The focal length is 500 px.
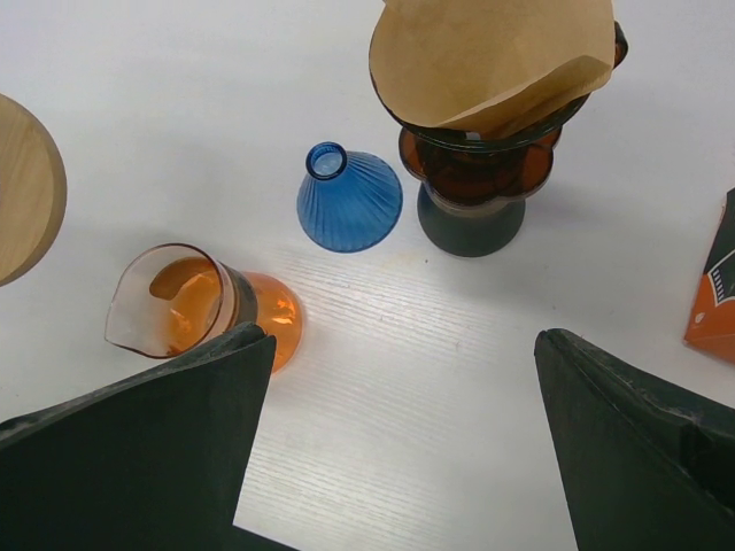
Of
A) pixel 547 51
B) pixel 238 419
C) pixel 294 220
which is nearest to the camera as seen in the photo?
pixel 238 419

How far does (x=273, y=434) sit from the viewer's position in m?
0.410

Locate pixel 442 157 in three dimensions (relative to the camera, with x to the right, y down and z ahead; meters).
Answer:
(0.042, -0.065, 0.270)

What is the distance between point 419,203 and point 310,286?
0.385ft

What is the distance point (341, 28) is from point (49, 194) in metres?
0.323

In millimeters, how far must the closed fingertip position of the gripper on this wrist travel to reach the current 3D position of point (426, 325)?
261

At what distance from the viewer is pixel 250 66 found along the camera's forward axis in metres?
0.499

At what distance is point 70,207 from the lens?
19.63 inches

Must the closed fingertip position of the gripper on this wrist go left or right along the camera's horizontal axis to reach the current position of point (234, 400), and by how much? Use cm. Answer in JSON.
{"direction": "left", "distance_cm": 4.3}

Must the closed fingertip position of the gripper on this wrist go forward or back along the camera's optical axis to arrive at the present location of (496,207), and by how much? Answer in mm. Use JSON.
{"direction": "forward", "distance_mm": 140}

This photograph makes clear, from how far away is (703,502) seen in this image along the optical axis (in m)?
0.063

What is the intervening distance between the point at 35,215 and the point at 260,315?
0.144 meters

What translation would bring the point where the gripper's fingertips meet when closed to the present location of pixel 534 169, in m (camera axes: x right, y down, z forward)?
(0.084, -0.078, 0.125)

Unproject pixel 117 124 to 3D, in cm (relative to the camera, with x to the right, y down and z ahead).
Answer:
(-24.7, -15.0, 51.2)

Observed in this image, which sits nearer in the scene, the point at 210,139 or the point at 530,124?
the point at 530,124

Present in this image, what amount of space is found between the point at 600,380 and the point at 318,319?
0.339m

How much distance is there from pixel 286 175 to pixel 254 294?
0.148 m

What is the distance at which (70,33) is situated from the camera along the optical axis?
0.551 m

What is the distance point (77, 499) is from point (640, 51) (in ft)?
1.686

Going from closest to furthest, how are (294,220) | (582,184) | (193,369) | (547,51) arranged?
(193,369) → (547,51) → (582,184) → (294,220)

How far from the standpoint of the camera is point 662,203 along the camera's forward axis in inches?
15.39

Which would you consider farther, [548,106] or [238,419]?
[548,106]

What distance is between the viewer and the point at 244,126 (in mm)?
484

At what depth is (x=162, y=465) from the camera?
0.088 metres

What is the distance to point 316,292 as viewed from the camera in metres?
0.431

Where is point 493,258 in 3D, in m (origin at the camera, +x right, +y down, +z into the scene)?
(0.106, -0.014, 0.408)

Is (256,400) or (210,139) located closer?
(256,400)
